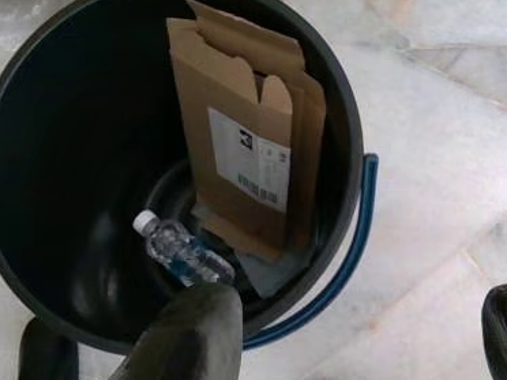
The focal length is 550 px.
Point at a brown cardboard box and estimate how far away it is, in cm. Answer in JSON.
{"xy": [205, 42], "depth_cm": 44.6}
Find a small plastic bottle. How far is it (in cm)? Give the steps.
Pixel: (171, 245)
Opposite edges: (168, 269), (195, 237)
Span in the image = sqrt((195 - 168)^2 + (269 - 237)^2) = 42 px
Real span: about 5.0 cm
Depth = focal length * real span / span in the image = 550 * 5.0 / 42 = 65.5 cm
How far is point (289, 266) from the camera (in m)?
0.643
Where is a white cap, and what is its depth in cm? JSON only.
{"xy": [143, 219], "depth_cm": 64.2}
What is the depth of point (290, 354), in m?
0.660
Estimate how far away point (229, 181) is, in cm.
58.3
